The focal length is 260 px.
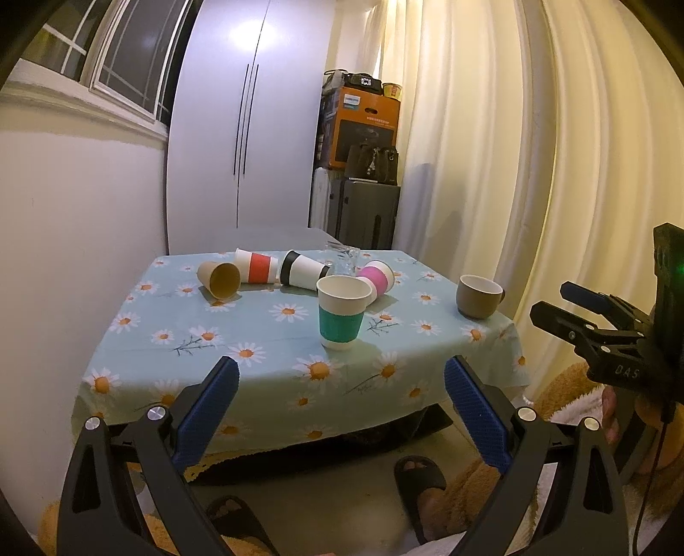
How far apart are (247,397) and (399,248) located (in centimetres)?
131.2

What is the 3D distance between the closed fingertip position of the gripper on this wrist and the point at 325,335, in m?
0.243

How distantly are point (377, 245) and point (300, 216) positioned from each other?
634mm

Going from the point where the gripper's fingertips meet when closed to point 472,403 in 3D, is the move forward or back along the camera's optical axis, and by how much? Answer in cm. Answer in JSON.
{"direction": "back", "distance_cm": 4.6}

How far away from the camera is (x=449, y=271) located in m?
1.291

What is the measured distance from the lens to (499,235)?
37.89 inches

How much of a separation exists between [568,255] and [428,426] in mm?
751

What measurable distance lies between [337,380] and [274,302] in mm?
209

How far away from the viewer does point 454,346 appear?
0.425 meters

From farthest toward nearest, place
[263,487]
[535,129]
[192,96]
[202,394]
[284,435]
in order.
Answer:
[192,96] > [535,129] > [263,487] > [284,435] > [202,394]

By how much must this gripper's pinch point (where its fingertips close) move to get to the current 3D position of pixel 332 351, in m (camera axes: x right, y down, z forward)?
(-0.015, 0.058, 0.241)

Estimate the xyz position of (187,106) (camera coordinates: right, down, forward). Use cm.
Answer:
(-100.1, -115.3, 117.7)

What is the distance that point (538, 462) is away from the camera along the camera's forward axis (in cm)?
4.5

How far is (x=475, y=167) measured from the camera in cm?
104.3

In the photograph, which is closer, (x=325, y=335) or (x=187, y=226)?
(x=325, y=335)

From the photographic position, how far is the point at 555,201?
0.691 metres

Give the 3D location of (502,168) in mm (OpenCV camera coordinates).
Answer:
(666, -494, 881)

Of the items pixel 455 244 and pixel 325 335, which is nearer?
pixel 325 335

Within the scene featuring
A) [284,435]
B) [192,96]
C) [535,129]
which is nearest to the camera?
[284,435]

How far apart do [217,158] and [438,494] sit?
1917 mm

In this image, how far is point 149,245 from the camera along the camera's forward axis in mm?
1217

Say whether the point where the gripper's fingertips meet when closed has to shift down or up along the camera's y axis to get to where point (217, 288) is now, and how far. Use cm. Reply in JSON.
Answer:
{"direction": "up", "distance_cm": 3.1}

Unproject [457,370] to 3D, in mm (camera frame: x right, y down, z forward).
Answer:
(48, 35, 100)

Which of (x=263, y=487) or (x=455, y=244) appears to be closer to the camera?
(x=263, y=487)

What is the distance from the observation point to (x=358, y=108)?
134.5 centimetres

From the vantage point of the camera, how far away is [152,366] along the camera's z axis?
0.274m

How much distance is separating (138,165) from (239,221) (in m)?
0.824
